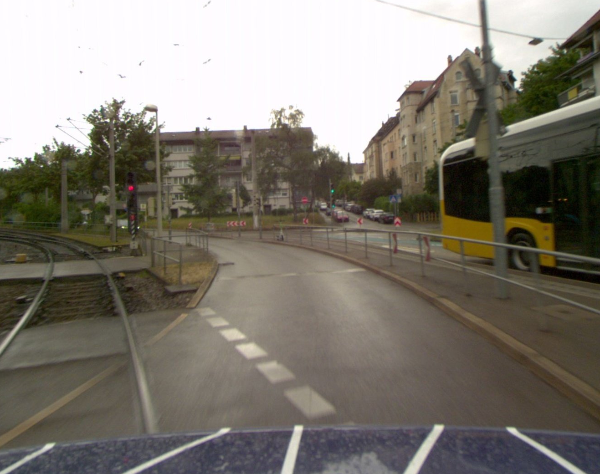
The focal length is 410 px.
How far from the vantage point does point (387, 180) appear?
75.8 metres

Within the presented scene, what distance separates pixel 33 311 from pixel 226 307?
3732 mm

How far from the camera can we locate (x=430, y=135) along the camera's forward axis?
2418 inches

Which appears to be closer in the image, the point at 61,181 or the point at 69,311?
the point at 69,311

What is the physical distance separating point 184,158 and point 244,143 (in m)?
10.8

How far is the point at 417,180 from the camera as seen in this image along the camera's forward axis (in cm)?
6626

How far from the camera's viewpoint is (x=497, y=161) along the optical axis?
614 cm

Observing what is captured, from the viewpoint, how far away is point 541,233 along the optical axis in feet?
26.6

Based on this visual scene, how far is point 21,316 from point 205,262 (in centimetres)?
677

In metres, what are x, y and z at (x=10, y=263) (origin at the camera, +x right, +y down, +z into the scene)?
(-11.87, 1.06, 17.02)

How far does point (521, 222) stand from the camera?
8636 millimetres

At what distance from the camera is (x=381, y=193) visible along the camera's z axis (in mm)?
74322

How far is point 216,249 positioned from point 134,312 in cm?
1263

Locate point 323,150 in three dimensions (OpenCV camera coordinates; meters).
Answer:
(2.85, -10.86, 51.70)

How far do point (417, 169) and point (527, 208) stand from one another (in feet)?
197

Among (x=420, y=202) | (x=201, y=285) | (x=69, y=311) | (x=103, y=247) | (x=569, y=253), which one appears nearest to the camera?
(x=569, y=253)

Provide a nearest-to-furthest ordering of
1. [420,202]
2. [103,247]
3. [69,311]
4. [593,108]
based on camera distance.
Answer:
[593,108], [69,311], [103,247], [420,202]

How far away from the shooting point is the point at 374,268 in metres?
10.7

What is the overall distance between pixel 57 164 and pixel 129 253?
1297 inches

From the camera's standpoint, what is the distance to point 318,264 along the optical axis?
502 inches

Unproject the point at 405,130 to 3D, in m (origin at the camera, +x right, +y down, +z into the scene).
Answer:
(17.32, -17.55, 67.54)

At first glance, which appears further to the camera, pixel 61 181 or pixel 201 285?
pixel 61 181
